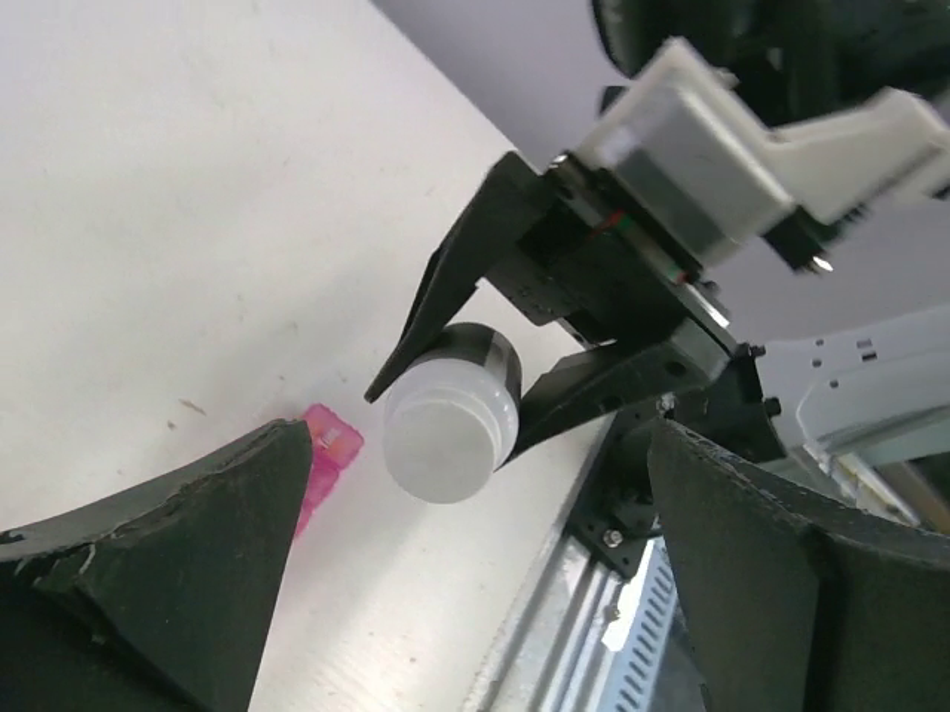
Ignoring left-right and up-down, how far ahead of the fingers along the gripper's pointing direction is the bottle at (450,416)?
0.027 metres.
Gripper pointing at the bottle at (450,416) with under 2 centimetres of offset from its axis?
No.
